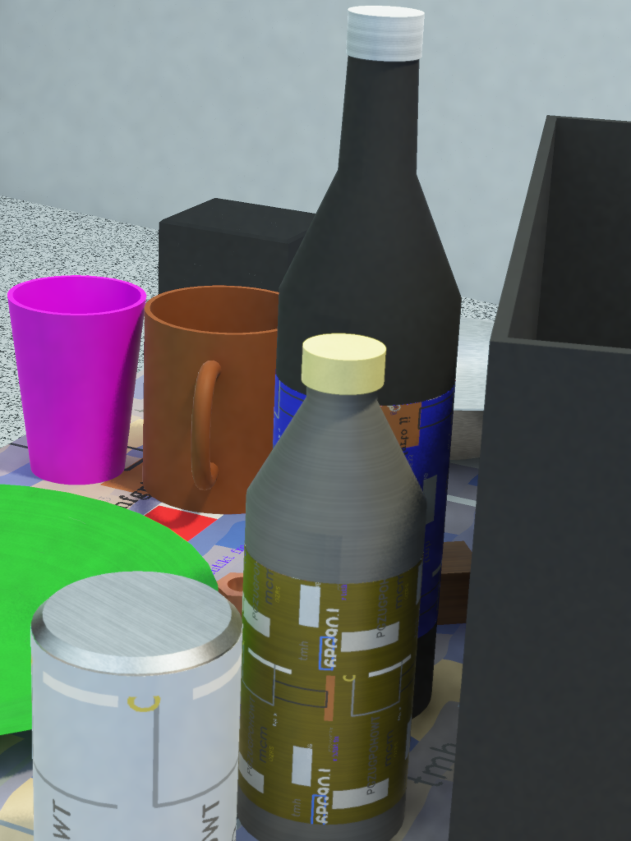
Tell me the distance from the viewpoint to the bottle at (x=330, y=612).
Roughly 0.639 m
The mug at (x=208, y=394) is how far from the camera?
Roughly 0.920 m
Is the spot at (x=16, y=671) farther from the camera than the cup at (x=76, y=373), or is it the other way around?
The cup at (x=76, y=373)
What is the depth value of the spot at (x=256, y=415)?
Roughly 0.959 m
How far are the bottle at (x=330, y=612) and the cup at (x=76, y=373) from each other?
Roughly 0.373 m
